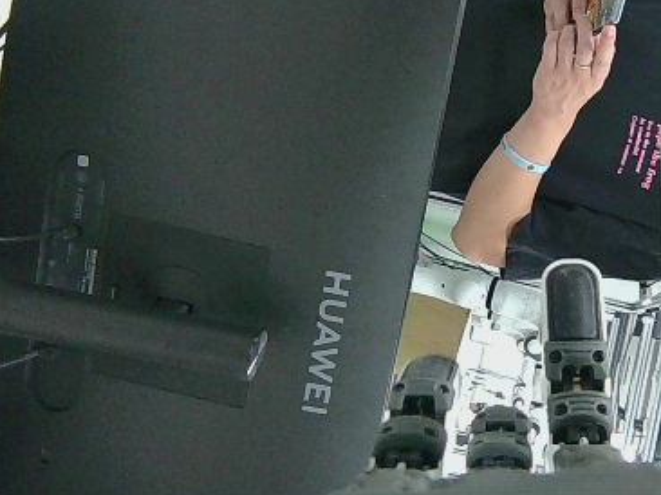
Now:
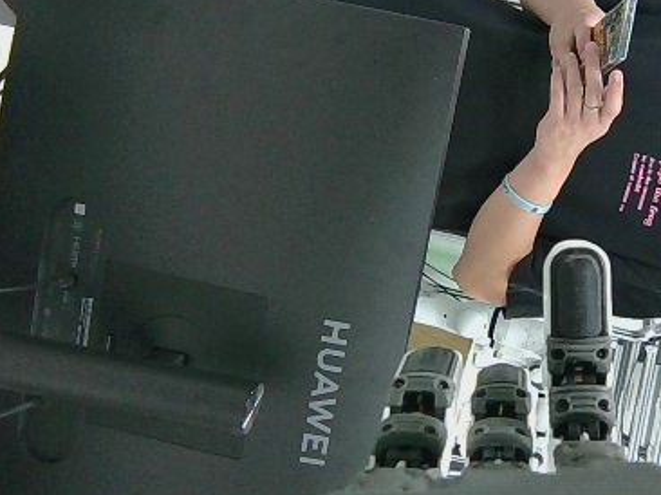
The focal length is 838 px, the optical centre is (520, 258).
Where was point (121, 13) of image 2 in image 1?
out of view
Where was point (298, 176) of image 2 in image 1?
[299, 128]
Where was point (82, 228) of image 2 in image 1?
[85, 180]
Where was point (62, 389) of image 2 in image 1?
[68, 335]
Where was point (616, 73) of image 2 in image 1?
[609, 28]
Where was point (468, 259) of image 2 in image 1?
[467, 219]
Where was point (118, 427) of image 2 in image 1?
[123, 377]
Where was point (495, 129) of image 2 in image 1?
[493, 92]
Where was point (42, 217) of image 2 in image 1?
[45, 170]
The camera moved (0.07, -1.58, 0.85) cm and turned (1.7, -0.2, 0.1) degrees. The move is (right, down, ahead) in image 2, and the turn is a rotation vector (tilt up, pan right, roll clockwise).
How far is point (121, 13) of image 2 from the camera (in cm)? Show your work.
In image 1: out of view, so can't triangulate
Estimated depth ≈ 57.7 cm
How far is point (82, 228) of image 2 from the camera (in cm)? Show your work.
In image 1: (85, 180)
Lens distortion: small
Without the rotation = (85, 180) rotated by (-1.7, 0.2, -0.1) degrees = (90, 206)
Disparity in y = 206 - 228 = -22 px
Pixels from centre = 206 - 258 = -52 px
Depth = (focal length · move down - pixels from centre · move ahead) / disparity = (838 · (-1.58) - (-52) · 0.85) / (-22) = (-1324.04 - (-44.2)) / (-22) = -1279.84 / (-22) = 58.2 cm
